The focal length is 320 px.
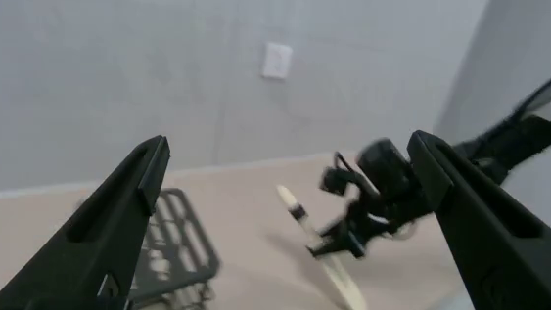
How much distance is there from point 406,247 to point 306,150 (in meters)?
0.466

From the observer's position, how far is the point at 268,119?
961mm

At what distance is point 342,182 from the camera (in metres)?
0.510

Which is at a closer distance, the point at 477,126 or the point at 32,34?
the point at 32,34

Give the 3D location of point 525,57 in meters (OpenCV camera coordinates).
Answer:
(0.820, -0.321, 1.085)

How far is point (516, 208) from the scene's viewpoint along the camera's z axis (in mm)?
87

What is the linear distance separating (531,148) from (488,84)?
869 millimetres

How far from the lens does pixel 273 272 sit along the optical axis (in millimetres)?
600

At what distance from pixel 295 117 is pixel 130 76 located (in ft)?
1.631

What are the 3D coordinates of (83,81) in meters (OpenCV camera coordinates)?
(-0.385, -0.147, 0.641)

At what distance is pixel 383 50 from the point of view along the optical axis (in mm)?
1062

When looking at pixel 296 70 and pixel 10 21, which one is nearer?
pixel 10 21

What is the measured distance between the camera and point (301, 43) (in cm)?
87.3

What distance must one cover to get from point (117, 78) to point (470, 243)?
0.726 metres

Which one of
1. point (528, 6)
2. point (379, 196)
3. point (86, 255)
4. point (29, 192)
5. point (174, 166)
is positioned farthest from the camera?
point (528, 6)

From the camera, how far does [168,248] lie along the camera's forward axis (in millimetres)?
307

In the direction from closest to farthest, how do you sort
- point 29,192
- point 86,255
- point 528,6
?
point 86,255 → point 29,192 → point 528,6

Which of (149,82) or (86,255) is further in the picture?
(149,82)

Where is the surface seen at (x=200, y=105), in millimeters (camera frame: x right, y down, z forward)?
(-190, -126, 816)

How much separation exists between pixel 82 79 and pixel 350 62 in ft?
2.410

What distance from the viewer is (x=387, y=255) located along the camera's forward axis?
73.8cm

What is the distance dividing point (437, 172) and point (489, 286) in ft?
0.123

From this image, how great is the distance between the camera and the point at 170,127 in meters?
0.799
